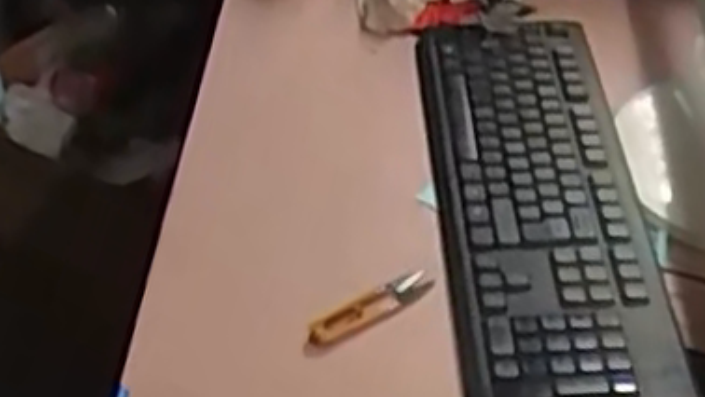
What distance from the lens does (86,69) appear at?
1542 mm

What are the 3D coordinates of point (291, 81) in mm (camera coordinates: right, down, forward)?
(-51, -100, 1077)

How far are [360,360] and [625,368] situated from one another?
0.177 metres

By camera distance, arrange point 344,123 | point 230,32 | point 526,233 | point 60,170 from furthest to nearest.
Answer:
point 60,170, point 230,32, point 344,123, point 526,233

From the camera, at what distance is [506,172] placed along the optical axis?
954 millimetres

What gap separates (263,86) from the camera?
1.077 m

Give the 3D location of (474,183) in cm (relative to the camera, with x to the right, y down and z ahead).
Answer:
(9.2, -1.1, 94.9)

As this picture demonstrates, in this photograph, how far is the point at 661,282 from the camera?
0.889 metres

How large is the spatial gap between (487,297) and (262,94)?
0.997ft

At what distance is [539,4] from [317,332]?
0.421 meters

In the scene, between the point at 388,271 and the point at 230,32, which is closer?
the point at 388,271

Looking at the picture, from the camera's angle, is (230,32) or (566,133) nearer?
(566,133)

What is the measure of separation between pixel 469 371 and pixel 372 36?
37.9 centimetres

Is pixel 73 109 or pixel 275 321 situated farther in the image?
pixel 73 109

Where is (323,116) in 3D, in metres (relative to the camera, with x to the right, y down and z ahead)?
(-0.023, -0.067, 1.037)

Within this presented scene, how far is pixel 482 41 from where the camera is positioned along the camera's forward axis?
106.6 centimetres

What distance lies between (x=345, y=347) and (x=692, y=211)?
0.313 metres

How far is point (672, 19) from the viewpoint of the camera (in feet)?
3.568

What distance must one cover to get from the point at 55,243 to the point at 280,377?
691mm

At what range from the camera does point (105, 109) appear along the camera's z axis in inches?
63.38

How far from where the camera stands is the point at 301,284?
0.888 m

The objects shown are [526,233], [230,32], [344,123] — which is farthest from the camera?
[230,32]

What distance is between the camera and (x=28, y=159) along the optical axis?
4.750ft
